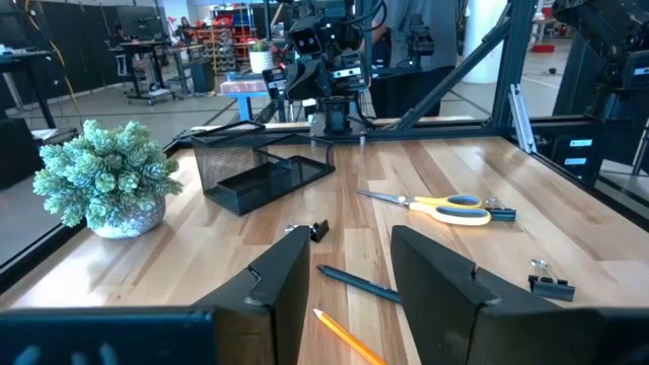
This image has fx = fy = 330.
> Would you say point <26, 40> is behind point <330, 239>, depth-wise, from the camera's view?
yes
> Tell me the distance from the camera to point <606, 71>. Measure in centimetres. A rough figure will do.
70
> Tell me which of point <544, 67> and point <132, 27> sits nearer to the lens.
point <132, 27>
> Give me the depth of point <426, 171>. Measure in centimetres. A rough figure will do.
57
> Give me the range from the camera to point <82, 223>. Measure in centimetres. A rough figure will do.
45
> How far is point <132, 27> to point <82, 223>, in centimetres? A rough figure will do.
505
